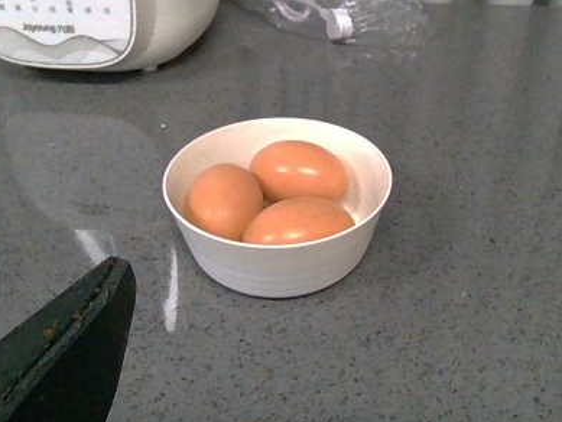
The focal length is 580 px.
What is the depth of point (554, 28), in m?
0.653
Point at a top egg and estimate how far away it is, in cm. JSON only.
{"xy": [291, 166], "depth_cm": 32.3}
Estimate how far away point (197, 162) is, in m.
0.324
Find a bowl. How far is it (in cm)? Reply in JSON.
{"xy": [291, 270], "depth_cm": 27.0}
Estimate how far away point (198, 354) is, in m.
0.259
